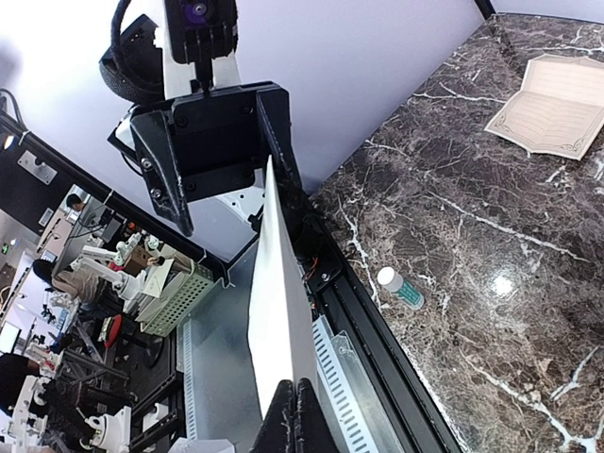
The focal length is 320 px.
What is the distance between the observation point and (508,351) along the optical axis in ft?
0.93

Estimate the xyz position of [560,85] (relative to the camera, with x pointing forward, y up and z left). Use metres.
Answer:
(0.365, 0.230, -0.432)

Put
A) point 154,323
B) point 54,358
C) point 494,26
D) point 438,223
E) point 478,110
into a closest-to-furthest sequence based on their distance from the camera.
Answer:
point 438,223
point 478,110
point 494,26
point 154,323
point 54,358

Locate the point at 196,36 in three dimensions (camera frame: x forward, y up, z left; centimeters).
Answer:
(14.9, 10.3, 5.2)

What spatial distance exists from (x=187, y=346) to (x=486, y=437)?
0.71 meters

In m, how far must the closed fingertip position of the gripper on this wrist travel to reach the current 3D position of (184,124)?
0.16

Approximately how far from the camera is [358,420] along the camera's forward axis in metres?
0.36

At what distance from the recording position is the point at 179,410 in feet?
2.09

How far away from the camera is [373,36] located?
0.63m

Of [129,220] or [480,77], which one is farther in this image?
[129,220]

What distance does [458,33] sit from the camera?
26.03 inches

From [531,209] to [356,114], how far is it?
1.537 feet

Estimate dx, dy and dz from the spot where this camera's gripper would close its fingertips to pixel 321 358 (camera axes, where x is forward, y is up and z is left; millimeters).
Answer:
(376, -149, -42)

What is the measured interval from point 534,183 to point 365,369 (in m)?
0.35

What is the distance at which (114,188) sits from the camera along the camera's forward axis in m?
0.67

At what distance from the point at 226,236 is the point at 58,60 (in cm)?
58.5

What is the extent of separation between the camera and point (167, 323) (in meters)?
0.86

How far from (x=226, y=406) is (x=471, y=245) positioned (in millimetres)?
512

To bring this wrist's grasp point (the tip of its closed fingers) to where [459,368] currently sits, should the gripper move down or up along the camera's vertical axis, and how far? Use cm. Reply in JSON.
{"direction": "down", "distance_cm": 11.0}

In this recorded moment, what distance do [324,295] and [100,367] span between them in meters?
3.28

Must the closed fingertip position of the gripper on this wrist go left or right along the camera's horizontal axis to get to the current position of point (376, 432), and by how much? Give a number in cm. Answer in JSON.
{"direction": "right", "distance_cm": 10.2}

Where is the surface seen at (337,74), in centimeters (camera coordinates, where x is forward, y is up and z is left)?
(65.5, 33.7, -9.7)

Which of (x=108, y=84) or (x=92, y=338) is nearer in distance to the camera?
(x=108, y=84)

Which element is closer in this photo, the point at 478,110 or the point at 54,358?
the point at 478,110

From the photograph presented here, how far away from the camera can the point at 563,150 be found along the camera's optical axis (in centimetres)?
32.0

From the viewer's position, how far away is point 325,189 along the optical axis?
717 mm

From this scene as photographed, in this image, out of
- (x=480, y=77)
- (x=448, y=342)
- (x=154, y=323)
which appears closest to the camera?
(x=448, y=342)
